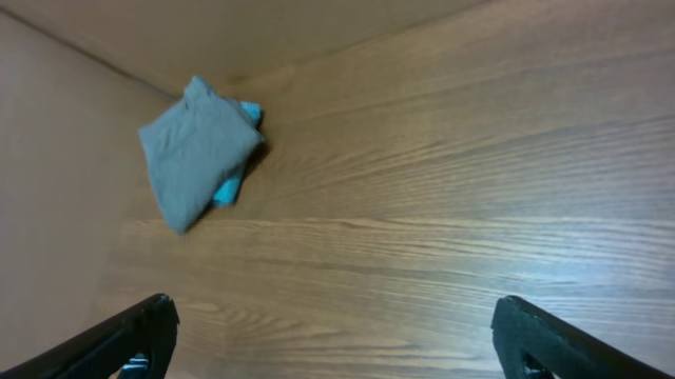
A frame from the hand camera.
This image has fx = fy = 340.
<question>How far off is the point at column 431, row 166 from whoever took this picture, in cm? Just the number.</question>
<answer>50.2</answer>
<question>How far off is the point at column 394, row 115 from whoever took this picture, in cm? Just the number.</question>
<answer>57.3</answer>
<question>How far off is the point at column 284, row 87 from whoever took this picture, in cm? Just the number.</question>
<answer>76.8</answer>
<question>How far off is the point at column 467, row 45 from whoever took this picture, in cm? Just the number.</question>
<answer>55.0</answer>
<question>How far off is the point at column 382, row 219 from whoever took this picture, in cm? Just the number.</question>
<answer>51.1</answer>
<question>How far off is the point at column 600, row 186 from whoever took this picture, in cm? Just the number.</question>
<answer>38.3</answer>
